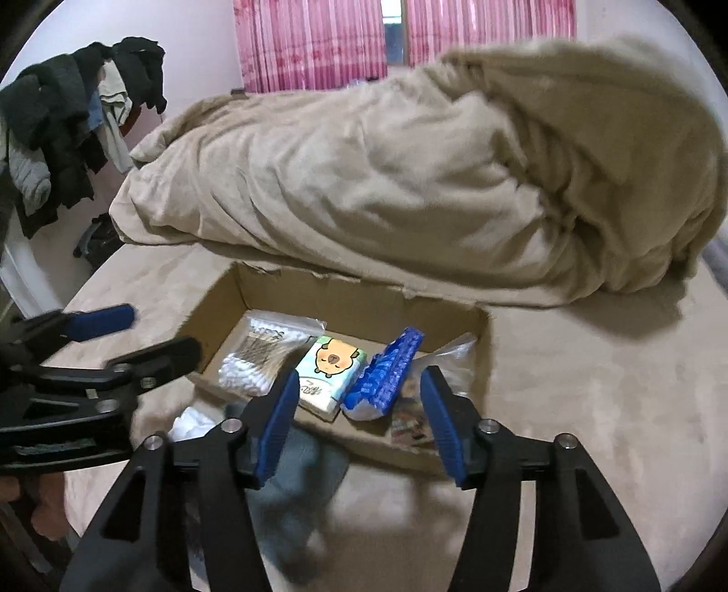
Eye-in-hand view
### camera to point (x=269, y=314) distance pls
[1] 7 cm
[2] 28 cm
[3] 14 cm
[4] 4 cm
2

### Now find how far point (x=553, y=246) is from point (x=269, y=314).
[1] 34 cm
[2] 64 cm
1

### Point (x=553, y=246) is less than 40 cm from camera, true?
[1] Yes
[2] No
1

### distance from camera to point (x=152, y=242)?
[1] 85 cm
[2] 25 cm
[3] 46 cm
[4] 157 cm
3

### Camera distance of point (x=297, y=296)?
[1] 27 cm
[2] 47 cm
1

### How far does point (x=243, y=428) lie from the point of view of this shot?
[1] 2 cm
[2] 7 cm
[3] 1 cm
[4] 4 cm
2

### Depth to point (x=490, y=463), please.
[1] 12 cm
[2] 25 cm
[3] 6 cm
3

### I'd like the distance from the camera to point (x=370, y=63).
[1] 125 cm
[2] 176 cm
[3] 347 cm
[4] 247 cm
2

